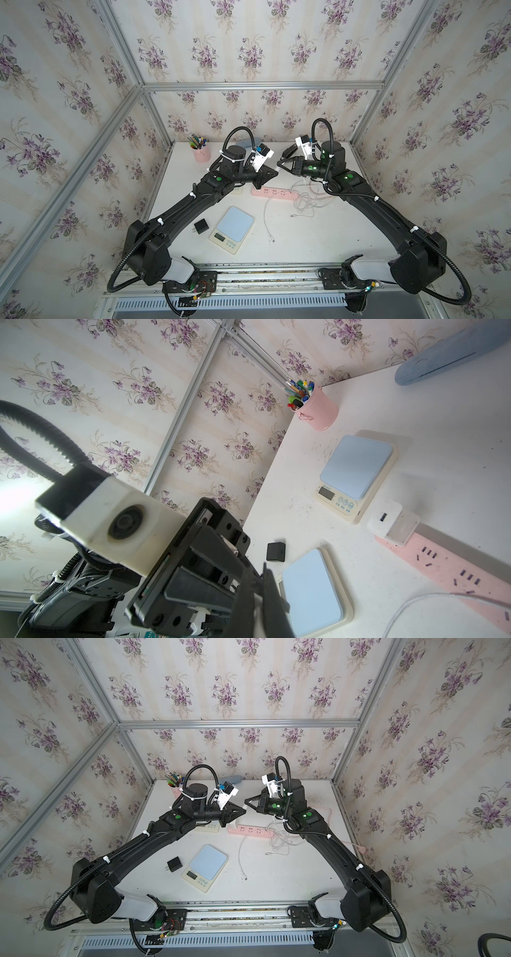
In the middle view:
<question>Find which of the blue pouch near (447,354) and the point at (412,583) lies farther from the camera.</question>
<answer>the blue pouch near (447,354)</answer>
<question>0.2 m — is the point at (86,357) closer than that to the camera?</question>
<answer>no</answer>
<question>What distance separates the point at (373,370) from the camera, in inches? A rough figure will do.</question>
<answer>about 21 in</answer>
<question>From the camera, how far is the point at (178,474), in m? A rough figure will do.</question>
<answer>about 0.68 m</answer>
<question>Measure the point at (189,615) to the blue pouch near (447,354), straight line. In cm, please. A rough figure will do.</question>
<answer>about 55 cm</answer>
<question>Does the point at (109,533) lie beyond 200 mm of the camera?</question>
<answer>no</answer>
